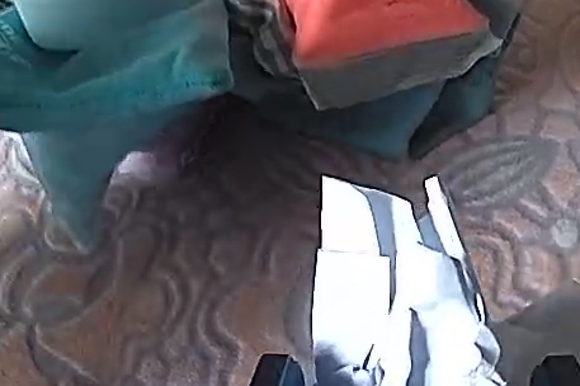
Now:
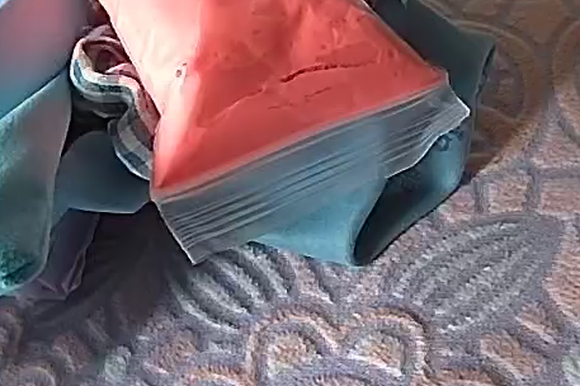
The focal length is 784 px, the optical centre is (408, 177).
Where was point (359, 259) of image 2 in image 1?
[410, 156]
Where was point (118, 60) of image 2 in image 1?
out of view
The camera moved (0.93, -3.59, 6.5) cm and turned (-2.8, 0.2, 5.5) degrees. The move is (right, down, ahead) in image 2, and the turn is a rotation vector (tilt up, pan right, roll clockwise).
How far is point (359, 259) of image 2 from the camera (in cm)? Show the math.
Match in image 1: (410, 156)
Lens distortion: small
With the camera's turn undone = (410, 156) rotated by (2.8, -0.2, -5.5) degrees = (403, 118)
Disparity in y = 118 − 259 = -141 px
Pixels from centre = 118 − 177 = -59 px
Depth = (focal length × move down − pixels from centre × move ahead) / disparity = (784 × (-3.59) − (-59) × 6.5) / (-141) = (-2814.56 − (-383.5)) / (-141) = -2431.06 / (-141) = 17.2 cm
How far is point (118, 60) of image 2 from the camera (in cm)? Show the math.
Match in image 1: out of view, so can't triangulate
Estimated depth ≈ 14.0 cm
